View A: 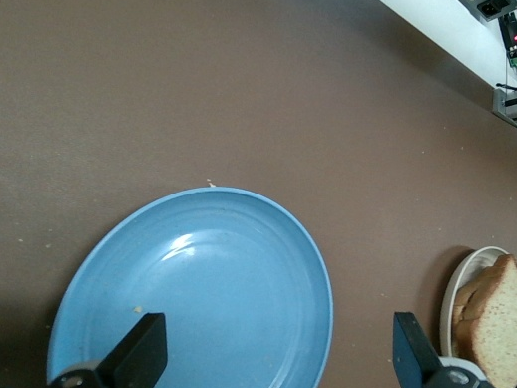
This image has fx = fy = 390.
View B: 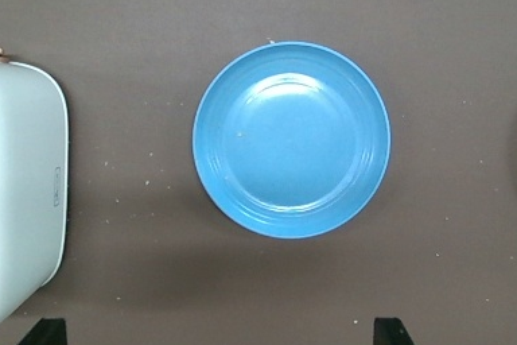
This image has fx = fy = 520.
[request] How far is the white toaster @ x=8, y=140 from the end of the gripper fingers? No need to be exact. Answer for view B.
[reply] 297 mm
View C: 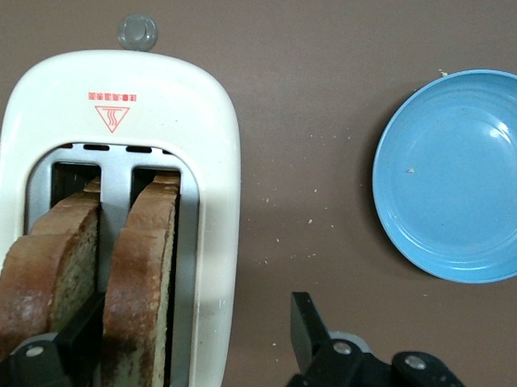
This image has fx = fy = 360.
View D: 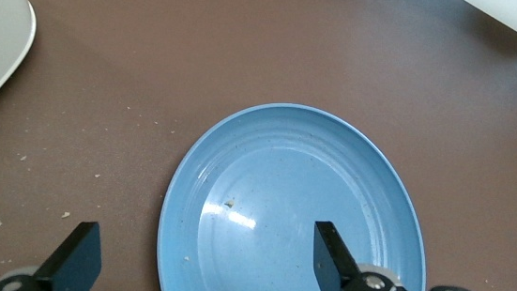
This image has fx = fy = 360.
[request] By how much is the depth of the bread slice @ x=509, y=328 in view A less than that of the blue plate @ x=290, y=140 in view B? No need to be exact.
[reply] 102 mm
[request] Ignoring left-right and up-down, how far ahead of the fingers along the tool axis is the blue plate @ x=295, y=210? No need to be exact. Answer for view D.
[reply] 108 mm
